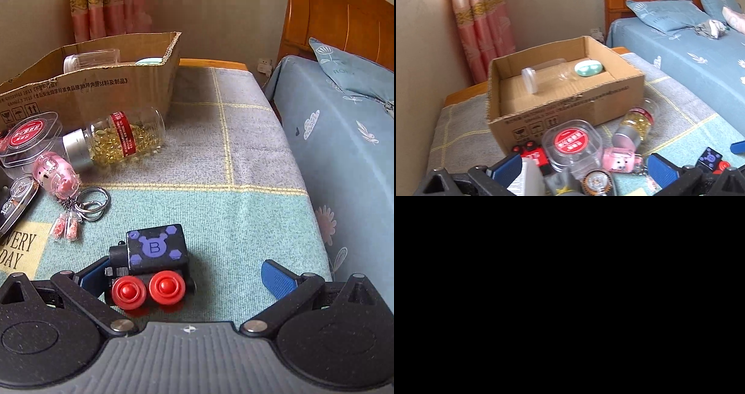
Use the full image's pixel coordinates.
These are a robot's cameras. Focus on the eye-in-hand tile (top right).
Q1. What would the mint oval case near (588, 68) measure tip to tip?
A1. 0.062m.

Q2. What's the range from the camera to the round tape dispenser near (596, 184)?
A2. 0.233m.

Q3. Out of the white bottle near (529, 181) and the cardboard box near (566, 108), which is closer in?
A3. The white bottle.

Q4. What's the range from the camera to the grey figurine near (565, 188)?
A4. 0.203m.

